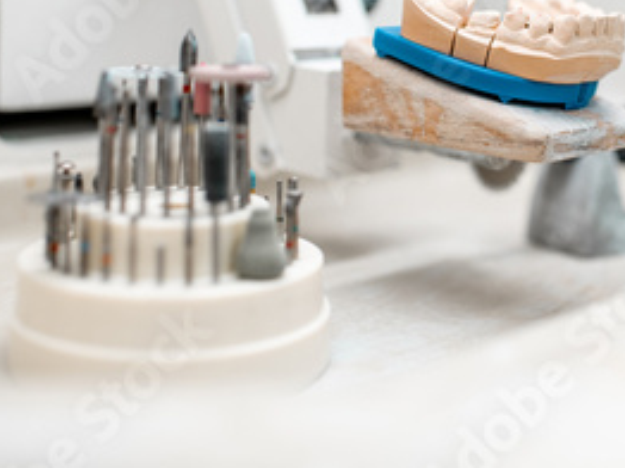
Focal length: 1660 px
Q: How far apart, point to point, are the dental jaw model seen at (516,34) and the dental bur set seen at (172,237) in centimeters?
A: 11.0 cm
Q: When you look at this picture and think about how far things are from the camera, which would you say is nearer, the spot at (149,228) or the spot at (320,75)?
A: The spot at (149,228)
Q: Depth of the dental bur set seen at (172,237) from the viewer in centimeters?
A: 36.9 cm
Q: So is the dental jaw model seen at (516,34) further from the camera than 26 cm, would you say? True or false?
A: True
